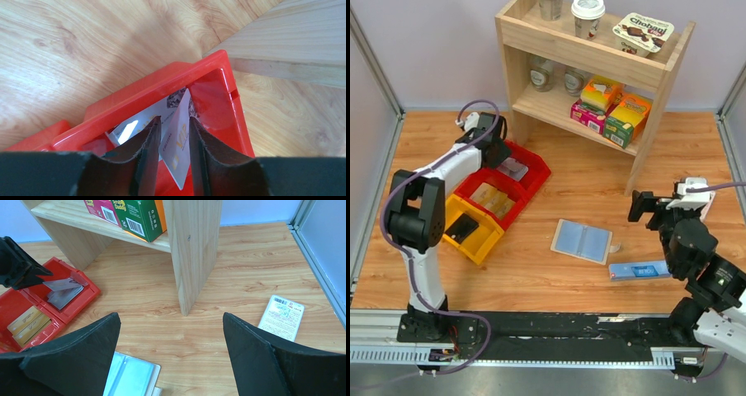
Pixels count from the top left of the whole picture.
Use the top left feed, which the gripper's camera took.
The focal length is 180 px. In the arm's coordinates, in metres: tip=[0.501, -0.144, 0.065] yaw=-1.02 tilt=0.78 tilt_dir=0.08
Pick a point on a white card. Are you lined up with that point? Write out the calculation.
White card: pixel (180, 147)
Spot straight below the gripper: (158, 108)
Offset right in the picture ≈ 0.004 m
Offset up in the picture ≈ -0.025 m
Picture right, in the arm's axes = (cos(yaw), sin(yaw)) = (cos(-1.02), sin(-1.02)) = (0.523, -0.852)
Picture up, in the arm's axes = (-sin(yaw), cos(yaw)) = (0.852, 0.523)
Move = offset right × picture right + offset up × picture up = 0.004 × (0.523, -0.852) + (-0.025) × (0.852, 0.523) = (-0.019, -0.016) m
Goal = tip + move = (0.501, -0.144) + (-0.019, -0.016) = (0.482, -0.160) m
Distance to move = √((-0.019)² + (-0.016)²) = 0.025 m
Lined up (within 0.02 m)? 0.025 ≥ 0.02, so no
